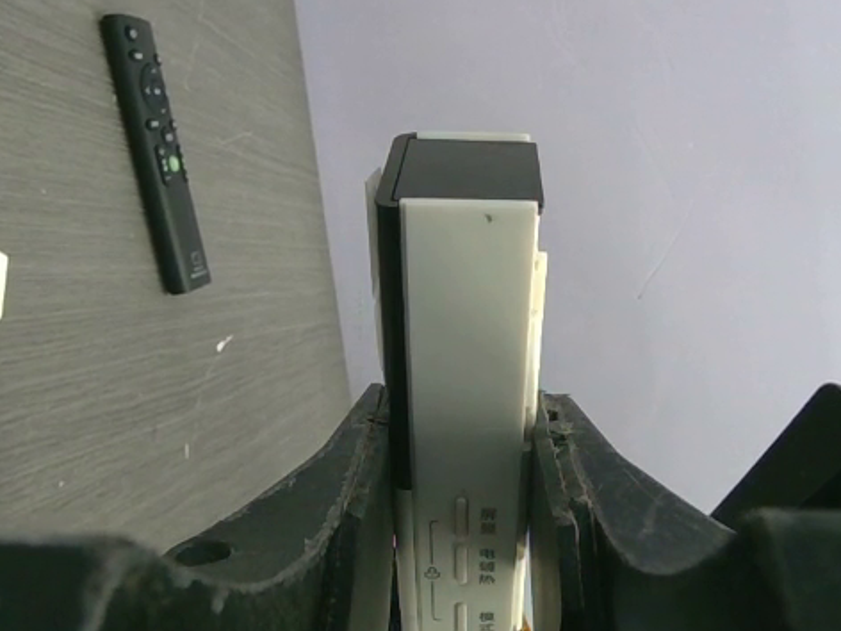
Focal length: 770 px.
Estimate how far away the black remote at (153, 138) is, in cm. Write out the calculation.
Actual size ~ 15.2 cm
Opposite edges: (123, 14), (190, 291)
Apparent size = sqrt((190 - 123)**2 + (291 - 14)**2) = 285 px
Depth = focal length * actual size / apparent size = 770 * 15.2 / 285 = 41.1 cm
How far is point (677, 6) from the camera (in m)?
0.78
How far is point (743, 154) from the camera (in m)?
0.79
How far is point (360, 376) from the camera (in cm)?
80.5
